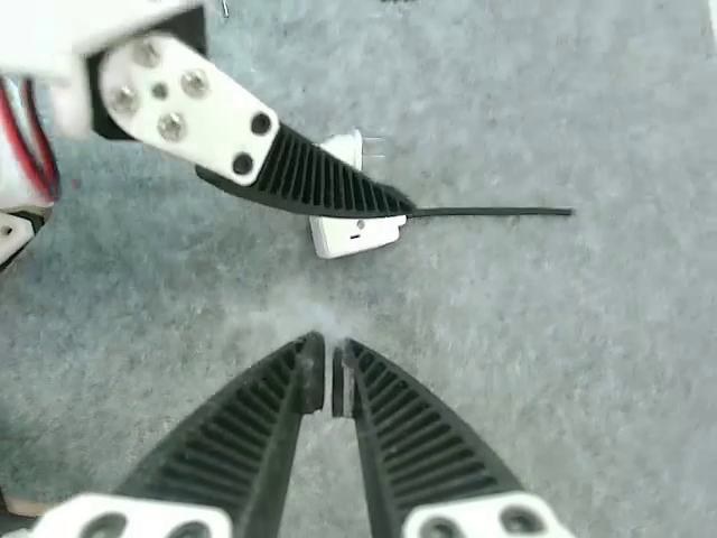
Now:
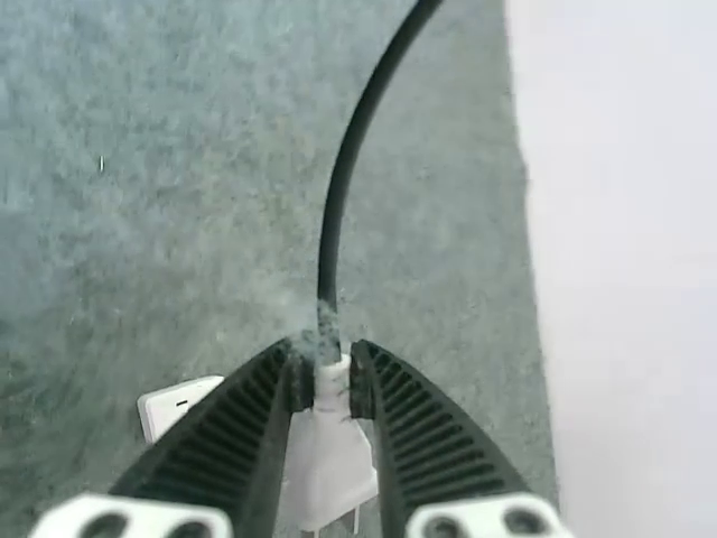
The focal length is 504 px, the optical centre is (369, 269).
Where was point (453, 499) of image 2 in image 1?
on the gripper
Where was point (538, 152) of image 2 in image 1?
out of view
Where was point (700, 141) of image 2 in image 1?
out of view
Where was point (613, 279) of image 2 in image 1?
out of view
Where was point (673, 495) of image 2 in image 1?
out of view
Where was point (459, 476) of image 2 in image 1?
on the gripper
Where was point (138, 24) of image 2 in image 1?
out of view
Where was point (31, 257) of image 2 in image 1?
hidden
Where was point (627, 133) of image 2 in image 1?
out of view
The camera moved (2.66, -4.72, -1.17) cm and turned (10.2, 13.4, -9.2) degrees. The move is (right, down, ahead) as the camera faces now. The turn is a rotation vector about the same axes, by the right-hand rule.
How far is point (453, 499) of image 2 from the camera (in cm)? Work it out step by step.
Match in image 1: it moves with the camera, so can't triangulate
Depth by eye ≈ 8.5 cm
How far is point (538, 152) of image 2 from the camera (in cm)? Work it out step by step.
Match in image 1: out of view, so can't triangulate
Depth by eye ≈ 53.2 cm
